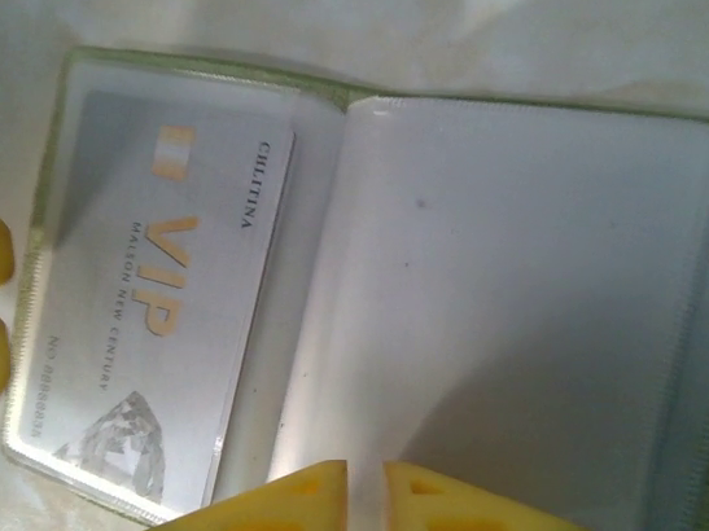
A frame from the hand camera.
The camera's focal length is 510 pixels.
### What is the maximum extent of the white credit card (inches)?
Around 3.7 in

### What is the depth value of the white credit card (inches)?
Around 4.5 in

